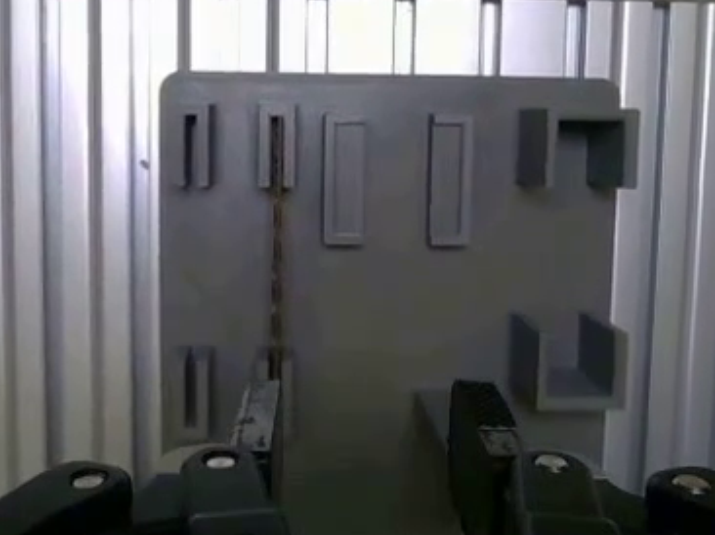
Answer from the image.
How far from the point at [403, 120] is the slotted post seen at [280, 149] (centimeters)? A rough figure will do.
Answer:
6 cm.
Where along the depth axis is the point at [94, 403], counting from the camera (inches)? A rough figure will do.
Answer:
14 in.
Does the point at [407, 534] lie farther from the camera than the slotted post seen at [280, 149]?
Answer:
Yes.
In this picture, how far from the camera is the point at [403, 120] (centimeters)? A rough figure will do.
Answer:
34 cm.
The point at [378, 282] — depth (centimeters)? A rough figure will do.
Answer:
35 cm.
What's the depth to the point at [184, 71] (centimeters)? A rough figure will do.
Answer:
33 cm.
